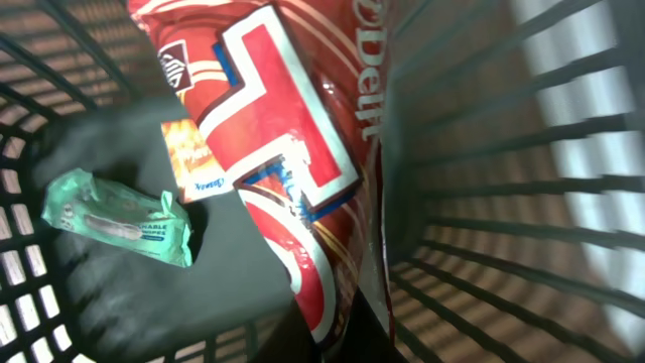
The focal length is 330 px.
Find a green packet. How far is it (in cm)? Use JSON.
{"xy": [95, 208], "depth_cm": 26.4}
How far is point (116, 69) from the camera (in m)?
0.24
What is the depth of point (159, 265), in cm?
31.0
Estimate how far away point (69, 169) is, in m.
0.29
